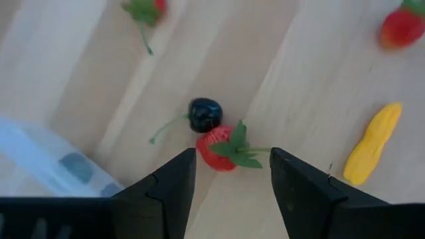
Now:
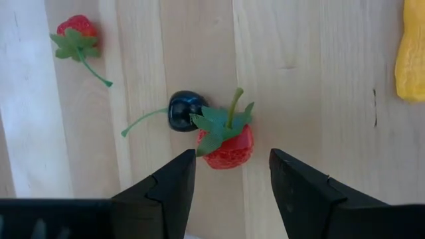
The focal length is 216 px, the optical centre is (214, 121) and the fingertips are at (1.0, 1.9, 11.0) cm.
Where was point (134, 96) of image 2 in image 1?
[163, 74]
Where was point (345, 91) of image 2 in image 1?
[313, 158]
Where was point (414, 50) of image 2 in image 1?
[363, 152]
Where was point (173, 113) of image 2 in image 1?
[195, 114]
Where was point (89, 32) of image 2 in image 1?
[158, 5]
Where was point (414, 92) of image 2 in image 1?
[352, 177]
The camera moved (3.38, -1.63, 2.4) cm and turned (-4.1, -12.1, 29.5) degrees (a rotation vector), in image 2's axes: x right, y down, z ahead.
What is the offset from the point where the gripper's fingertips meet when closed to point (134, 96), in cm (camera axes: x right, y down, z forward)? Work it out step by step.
Match in image 1: (163, 74)
Lens distortion: small
Without the rotation = (163, 74) rotated by (4.1, 12.1, -29.5) degrees = (187, 80)
Shift in x = 187 - 134 = 53 px
Pixels from centre = 187 - 214 = -27 px
Depth = (focal length × move right - pixels from centre × move ahead) / shift = (216 × 3.38 - (-27) × 2.4) / 53 = (730.08 - (-64.8)) / 53 = 794.88 / 53 = 15.0 cm
Right of the camera = (x - centre x) × depth / focal length = (134 - 214) × 15.0 / 216 = -5.6 cm
Down from the camera = (y - centre y) × depth / focal length = (96 - 121) × 15.0 / 216 = -1.7 cm
Offset = (right, down, depth) - fingertips = (-5.6, -1.7, 15.0) - (1.0, 1.9, 11.0) = (-6.6, -3.6, 4.0) cm
Between the fingers? no
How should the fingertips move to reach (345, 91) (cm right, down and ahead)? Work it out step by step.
Match in image 1: (313, 158)
Lens distortion: small
Without the rotation = (313, 158) rotated by (4.1, 12.1, -29.5) degrees = (375, 74)
Shift in x = 375 - 345 = 30 px
Pixels from centre = 375 - 214 = 161 px
Depth = (focal length × move right - pixels from centre × move ahead) / shift = (216 × 3.38 - 161 × 2.4) / 30 = (730.08 - 386.4) / 30 = 343.68 / 30 = 11.5 cm
Right of the camera = (x - centre x) × depth / focal length = (345 - 214) × 11.5 / 216 = 7.0 cm
Down from the camera = (y - centre y) × depth / focal length = (91 - 121) × 11.5 / 216 = -1.6 cm
Offset = (right, down, depth) - fingertips = (7.0, -1.6, 11.5) - (1.0, 1.9, 11.0) = (6.0, -3.5, 0.5) cm
Between the fingers? no
